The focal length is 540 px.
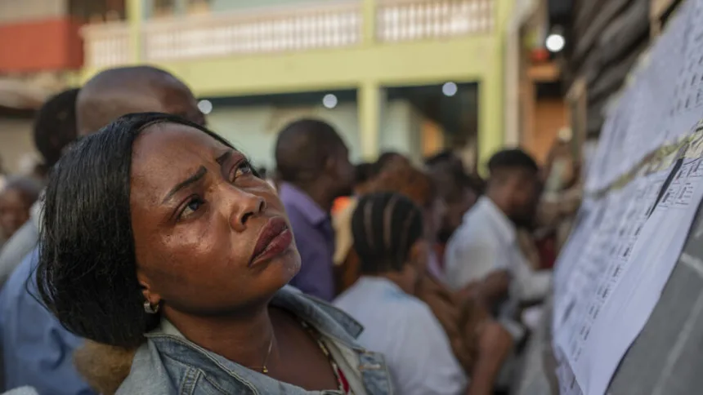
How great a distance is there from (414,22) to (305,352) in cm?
815

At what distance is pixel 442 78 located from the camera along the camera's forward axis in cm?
861

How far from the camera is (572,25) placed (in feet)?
18.6

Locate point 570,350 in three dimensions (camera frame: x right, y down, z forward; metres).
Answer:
(0.48, 0.33, 1.17)

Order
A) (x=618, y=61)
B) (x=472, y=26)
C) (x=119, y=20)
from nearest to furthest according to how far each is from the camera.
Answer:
(x=618, y=61) < (x=472, y=26) < (x=119, y=20)

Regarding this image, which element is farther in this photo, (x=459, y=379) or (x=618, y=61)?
(x=618, y=61)

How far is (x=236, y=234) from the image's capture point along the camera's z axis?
1.03m

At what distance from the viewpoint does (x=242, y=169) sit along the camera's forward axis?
1.16m

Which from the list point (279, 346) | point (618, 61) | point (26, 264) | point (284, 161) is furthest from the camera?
point (618, 61)

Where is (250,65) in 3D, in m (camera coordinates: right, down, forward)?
(-1.83, -2.40, 9.81)

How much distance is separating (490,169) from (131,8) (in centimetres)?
948

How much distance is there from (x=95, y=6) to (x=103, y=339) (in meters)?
15.2

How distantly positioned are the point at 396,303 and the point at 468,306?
21.6 inches

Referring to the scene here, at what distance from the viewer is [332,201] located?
279 centimetres

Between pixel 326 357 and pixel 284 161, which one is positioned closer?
pixel 326 357

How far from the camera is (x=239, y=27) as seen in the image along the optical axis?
32.5ft

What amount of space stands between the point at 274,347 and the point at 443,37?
8.08 metres

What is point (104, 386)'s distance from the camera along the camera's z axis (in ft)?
3.77

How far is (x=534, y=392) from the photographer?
1.53 metres

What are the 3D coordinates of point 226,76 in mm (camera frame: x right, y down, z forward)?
(-2320, -2245, 9984)

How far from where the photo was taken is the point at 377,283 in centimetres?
202

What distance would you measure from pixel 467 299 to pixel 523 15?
4857 mm

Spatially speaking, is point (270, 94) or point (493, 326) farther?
point (270, 94)
